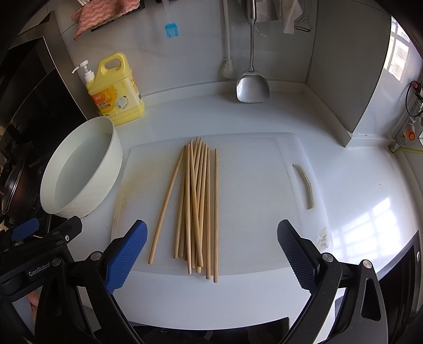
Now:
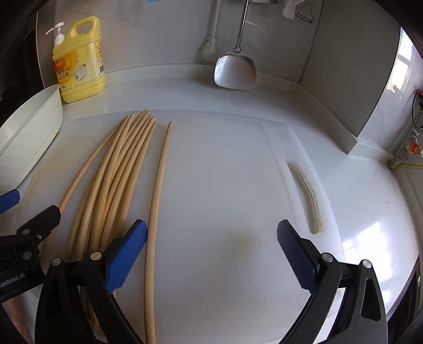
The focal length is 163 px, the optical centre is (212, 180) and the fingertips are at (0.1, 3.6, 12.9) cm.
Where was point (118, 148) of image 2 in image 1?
[192, 170]
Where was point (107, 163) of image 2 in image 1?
[189, 182]
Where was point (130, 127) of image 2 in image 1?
[194, 154]
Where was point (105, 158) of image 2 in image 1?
[186, 178]
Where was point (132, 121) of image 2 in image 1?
[193, 149]
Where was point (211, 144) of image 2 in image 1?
[244, 161]
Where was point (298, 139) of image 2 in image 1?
[302, 146]
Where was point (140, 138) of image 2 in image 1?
[203, 161]
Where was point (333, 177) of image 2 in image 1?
[327, 170]
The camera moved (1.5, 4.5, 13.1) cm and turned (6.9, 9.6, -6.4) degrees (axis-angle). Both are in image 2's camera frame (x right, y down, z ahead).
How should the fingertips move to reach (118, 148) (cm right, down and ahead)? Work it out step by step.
In image 1: (192, 170)
Lens distortion: too large to triangulate
Estimated depth ≈ 14.6 cm
Right of the camera ≈ -9.7 cm
Down from the camera ≈ -3.3 cm
Offset = (right, down, depth) − fingertips = (-9.7, -3.3, 14.6) − (0.1, 3.6, 12.9) = (-9.8, -6.9, 1.7) cm
Is that point where the fingertips would close? no
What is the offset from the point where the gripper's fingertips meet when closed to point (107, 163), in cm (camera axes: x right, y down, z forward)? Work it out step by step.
In image 1: (189, 182)
Lens distortion: too large to triangulate
Estimated depth ≈ 13.4 cm
Right of the camera ≈ -10.2 cm
Down from the camera ≈ -1.7 cm
Offset = (right, down, depth) − fingertips = (-10.2, -1.7, 13.4) − (0.1, 3.6, 12.9) = (-10.3, -5.3, 0.5) cm
Is that point where the fingertips would close? no
